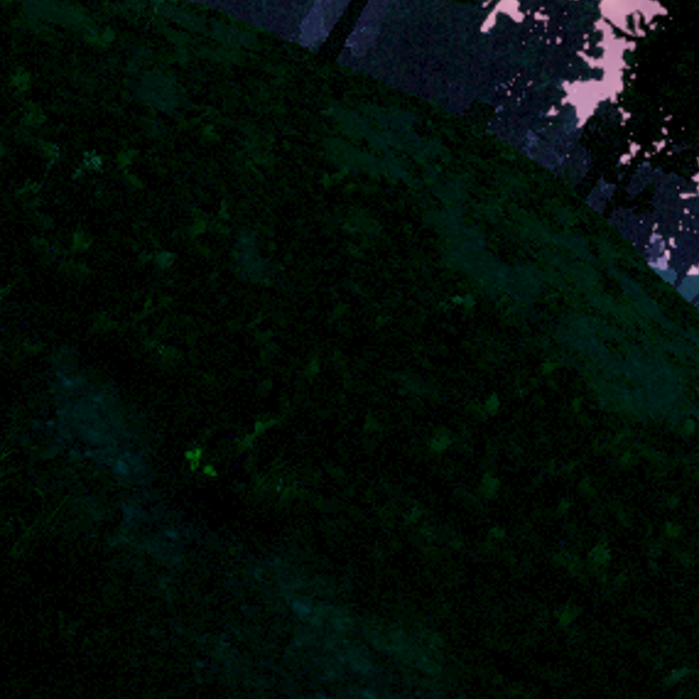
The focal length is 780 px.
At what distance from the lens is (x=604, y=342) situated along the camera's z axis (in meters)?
14.3

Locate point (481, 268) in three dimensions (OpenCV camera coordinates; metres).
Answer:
(2.50, -1.55, 14.59)

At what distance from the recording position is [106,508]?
4.05 meters

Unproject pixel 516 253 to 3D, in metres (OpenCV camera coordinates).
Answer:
(3.33, -1.92, 15.34)

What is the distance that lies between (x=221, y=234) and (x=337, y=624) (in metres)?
7.58

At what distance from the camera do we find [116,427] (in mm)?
4887

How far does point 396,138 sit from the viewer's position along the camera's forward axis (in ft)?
53.3

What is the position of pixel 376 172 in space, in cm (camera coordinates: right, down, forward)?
(52, -347, 1506)

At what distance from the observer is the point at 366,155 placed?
1527 cm

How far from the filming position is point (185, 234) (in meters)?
10.1

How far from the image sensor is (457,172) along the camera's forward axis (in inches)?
650

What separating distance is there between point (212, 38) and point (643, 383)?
35.6 ft

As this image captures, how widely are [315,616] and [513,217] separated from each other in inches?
534

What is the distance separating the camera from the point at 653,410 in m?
12.9

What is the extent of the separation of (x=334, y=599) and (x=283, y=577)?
287 mm

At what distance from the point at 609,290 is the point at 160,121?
9.49 metres

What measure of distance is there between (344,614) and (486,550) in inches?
90.6

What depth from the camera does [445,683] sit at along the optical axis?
405cm
